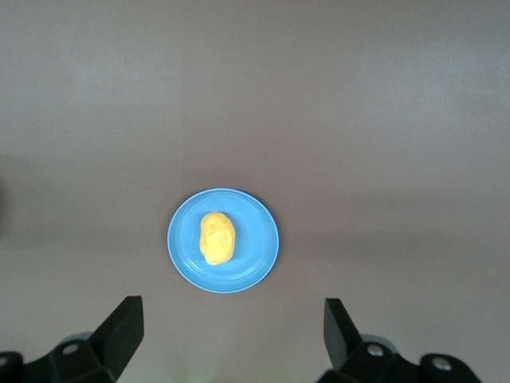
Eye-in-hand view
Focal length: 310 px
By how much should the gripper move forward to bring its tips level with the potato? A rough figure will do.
14 inches
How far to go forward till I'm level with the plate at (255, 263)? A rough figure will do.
15 inches
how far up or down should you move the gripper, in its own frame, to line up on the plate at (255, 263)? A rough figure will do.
5 inches down
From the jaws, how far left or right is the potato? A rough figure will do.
2 inches left
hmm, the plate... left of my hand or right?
right
